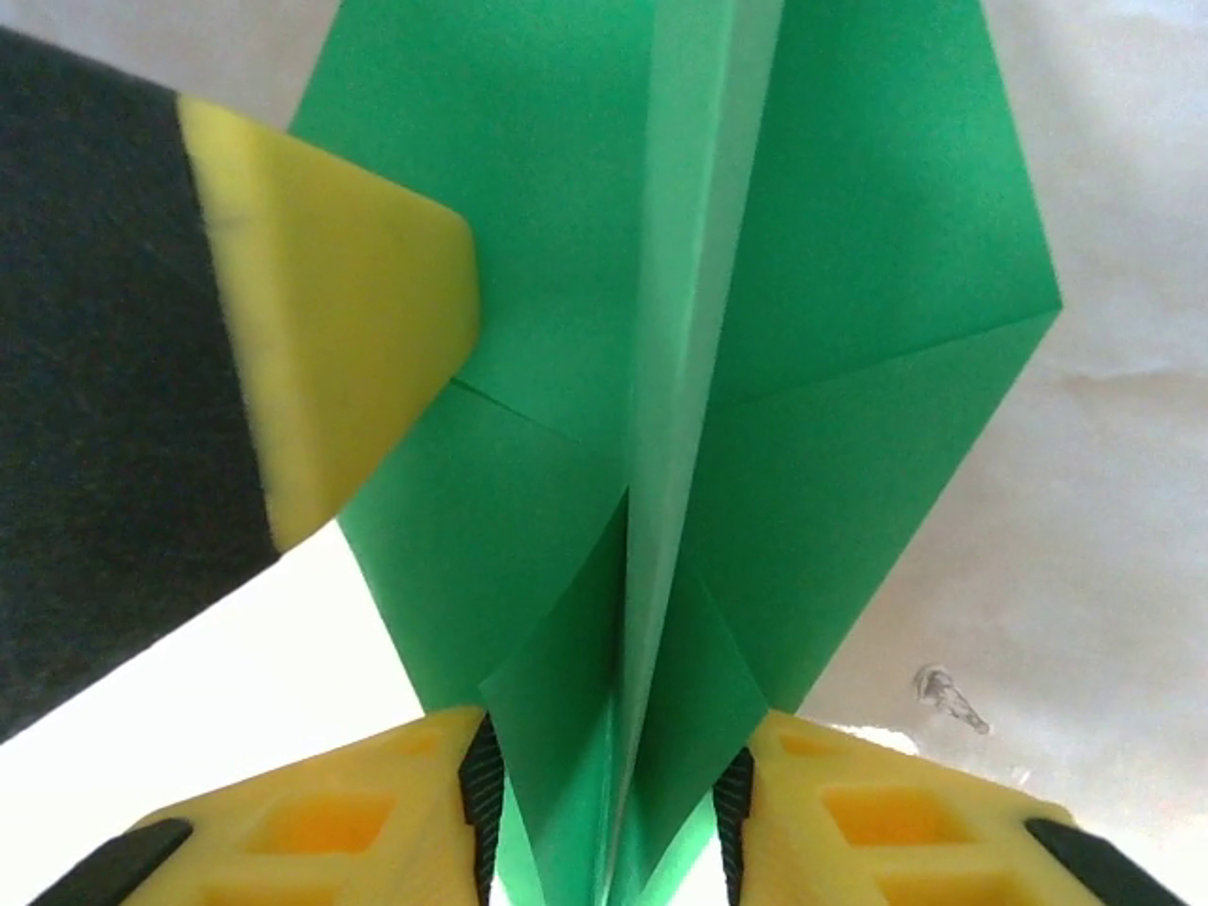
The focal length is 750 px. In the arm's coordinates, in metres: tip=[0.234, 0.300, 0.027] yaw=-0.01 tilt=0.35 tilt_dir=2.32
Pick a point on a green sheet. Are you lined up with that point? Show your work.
Green sheet: pixel (769, 287)
Going straight down, the gripper lands at: (609, 741)
Error right in the image ≈ 0.017 m
Error up in the image ≈ 0.056 m
Image right, in the arm's axes = (cos(yaw), sin(yaw)) = (cos(-0.01), sin(-0.01)) = (1.000, -0.010)
Image up, in the arm's axes = (-sin(yaw), cos(yaw)) = (0.010, 1.000)
Move = error right × image right + error up × image up = 0.017 × (1.000, -0.010) + 0.056 × (0.010, 1.000) = (0.018, 0.056) m
Goal = tip + move = (0.234, 0.300) + (0.018, 0.056) = (0.252, 0.356) m
Distance to move = √(0.018² + 0.056²) = 0.059 m
Lined up (within 0.02 m)? 0.059 ≥ 0.02, so no
